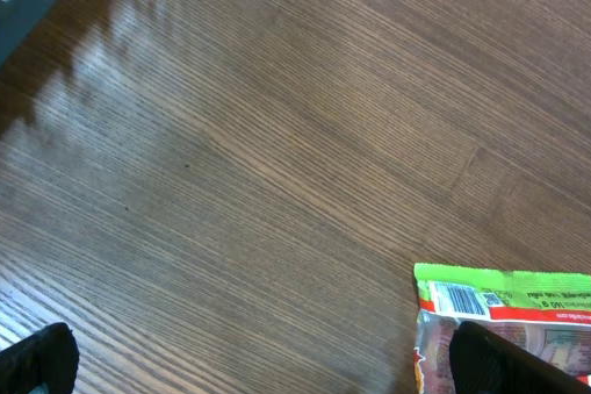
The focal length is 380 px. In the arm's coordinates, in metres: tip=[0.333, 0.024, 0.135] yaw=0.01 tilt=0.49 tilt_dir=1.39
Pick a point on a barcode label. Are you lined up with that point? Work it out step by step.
Barcode label: pixel (456, 298)
Going straight down, the gripper lands at: (239, 268)
Offset right in the picture ≈ 0.147 m
Offset up in the picture ≈ -0.019 m
Picture right, in the arm's axes = (cos(yaw), sin(yaw)) = (cos(0.01), sin(0.01)) = (1.000, 0.010)
Picture up, in the arm's axes = (-sin(yaw), cos(yaw)) = (-0.010, 1.000)
Move = offset right × picture right + offset up × picture up = 0.147 × (1.000, 0.010) + (-0.019) × (-0.010, 1.000) = (0.147, -0.018) m
New position = tip + move = (0.333, 0.024) + (0.147, -0.018) = (0.480, 0.006) m
Distance to move = √(0.147² + (-0.018)²) = 0.148 m
Lined up (within 0.02 m)? 0.148 ≥ 0.02, so no
